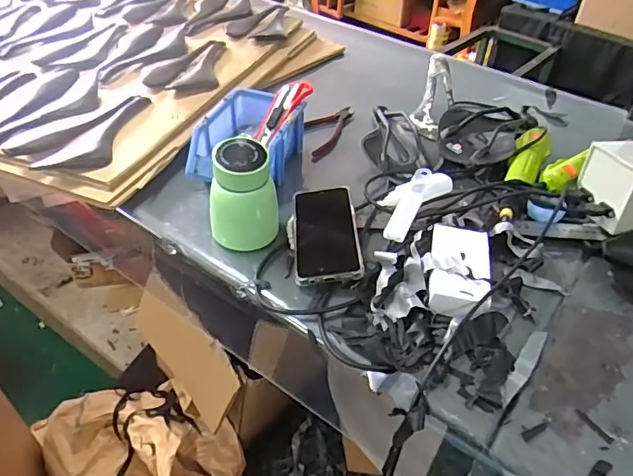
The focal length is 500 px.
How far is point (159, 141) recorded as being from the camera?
0.741m

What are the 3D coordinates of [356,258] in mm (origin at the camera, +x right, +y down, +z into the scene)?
(47, 24, 579)

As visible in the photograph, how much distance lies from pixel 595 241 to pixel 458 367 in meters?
0.289

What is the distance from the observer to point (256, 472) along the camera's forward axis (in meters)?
1.036

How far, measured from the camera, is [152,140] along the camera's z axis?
740 mm

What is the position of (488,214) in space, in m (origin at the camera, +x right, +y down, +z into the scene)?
(0.231, -0.032, 0.663)

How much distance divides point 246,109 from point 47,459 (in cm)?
88.5

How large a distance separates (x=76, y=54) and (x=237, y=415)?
0.748m

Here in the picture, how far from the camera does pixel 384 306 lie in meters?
0.556

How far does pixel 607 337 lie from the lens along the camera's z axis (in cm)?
54.6

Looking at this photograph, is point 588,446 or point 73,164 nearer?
point 588,446

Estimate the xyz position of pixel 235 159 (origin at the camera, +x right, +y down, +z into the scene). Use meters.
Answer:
(-0.090, -0.087, 0.558)

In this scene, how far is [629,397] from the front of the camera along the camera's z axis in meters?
0.490

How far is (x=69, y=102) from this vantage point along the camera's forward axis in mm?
782

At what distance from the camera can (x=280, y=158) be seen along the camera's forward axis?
0.706m

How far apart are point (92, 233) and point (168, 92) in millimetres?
671

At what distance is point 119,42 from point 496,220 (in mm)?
801

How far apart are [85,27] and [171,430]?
826 mm

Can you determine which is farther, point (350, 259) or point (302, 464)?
point (302, 464)

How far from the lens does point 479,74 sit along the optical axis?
3.262ft

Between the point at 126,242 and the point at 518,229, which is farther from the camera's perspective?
the point at 126,242

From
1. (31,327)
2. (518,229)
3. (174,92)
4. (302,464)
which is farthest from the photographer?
(31,327)

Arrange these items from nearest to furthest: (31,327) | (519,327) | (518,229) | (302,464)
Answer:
(519,327) → (518,229) → (302,464) → (31,327)
